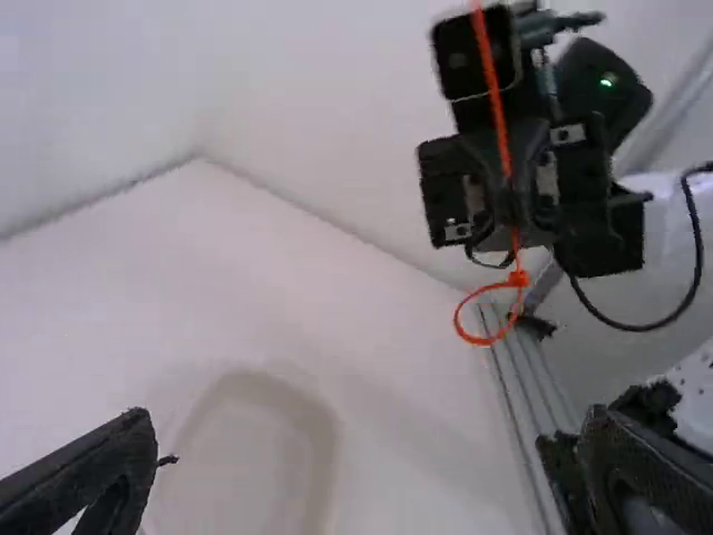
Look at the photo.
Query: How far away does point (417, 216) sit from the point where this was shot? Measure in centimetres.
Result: 95.9 centimetres
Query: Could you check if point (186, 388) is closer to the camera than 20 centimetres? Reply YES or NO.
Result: NO
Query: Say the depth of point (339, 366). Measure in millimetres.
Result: 567 millimetres
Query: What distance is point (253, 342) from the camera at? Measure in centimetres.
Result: 52.6 centimetres
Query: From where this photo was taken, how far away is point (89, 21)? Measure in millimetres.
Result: 460 millimetres
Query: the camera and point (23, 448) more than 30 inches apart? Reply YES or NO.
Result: NO
